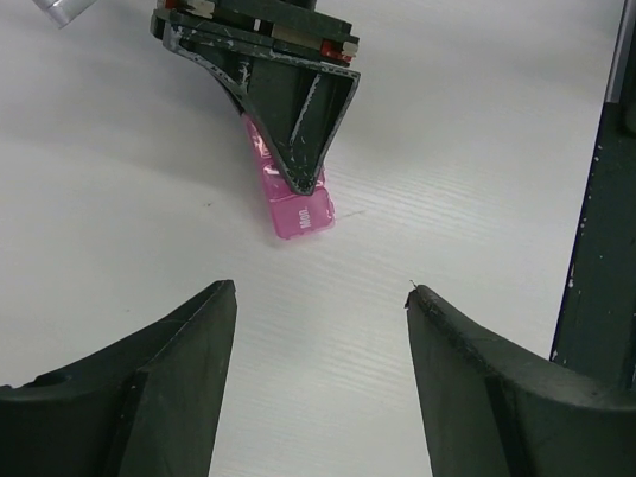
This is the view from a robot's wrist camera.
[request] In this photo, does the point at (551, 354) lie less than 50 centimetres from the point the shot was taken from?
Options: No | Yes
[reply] Yes
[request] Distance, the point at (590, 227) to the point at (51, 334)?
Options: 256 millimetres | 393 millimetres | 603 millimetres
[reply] 393 millimetres
